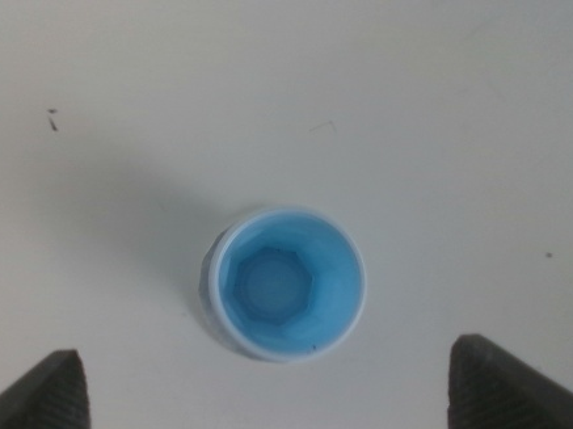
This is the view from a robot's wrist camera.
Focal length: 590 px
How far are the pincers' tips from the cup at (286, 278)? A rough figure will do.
approx. 23 centimeters
